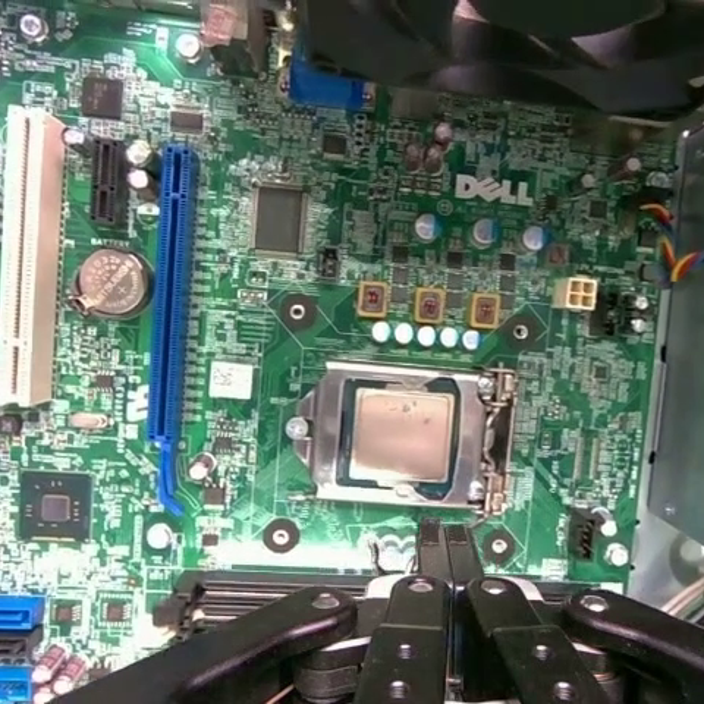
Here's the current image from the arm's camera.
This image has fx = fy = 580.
Q1. Which way could the metal-framed socket slide in the image and risk hitting the coin battery near (109, 279), right or left? Return JSON.
A1. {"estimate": "left"}

Q2. To shift a zoomed-in viewing window from the metal-framed socket over to the coin battery near (109, 279), would the window move right or left? Return JSON.
A2. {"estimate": "left"}

